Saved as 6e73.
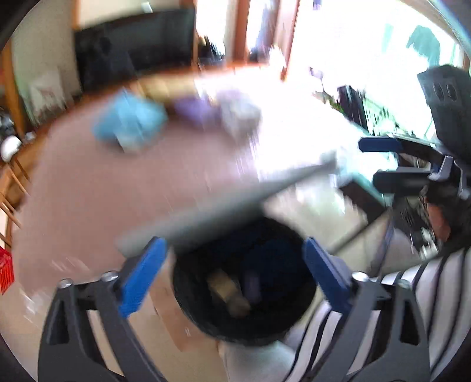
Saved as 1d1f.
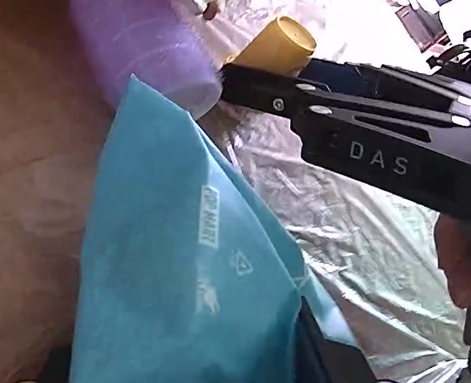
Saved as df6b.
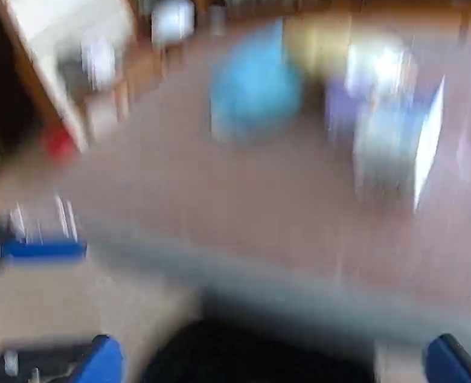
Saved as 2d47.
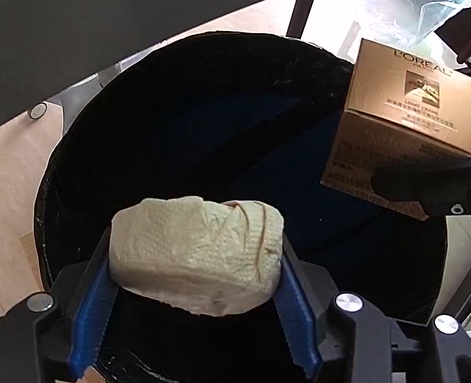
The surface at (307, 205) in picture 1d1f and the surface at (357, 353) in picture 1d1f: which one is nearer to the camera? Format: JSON {"value": "surface at (357, 353) in picture 1d1f"}
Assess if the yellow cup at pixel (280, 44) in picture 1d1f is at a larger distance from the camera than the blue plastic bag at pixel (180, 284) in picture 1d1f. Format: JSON {"value": true}
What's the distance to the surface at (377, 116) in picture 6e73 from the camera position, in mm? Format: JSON {"value_mm": 1524}
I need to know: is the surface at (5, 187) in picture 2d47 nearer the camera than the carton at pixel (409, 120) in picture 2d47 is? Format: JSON {"value": false}
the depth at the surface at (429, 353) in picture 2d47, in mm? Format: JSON {"value_mm": 65}
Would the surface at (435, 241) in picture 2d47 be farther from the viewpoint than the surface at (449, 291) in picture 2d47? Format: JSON {"value": false}
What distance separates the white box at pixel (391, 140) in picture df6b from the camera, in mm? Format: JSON {"value_mm": 222}
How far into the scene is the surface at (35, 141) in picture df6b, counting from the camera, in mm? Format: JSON {"value_mm": 3086}
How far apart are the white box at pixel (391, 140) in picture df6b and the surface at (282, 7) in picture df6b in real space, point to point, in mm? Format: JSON {"value_mm": 1879}
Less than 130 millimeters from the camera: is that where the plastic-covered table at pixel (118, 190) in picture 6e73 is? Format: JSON {"value": false}
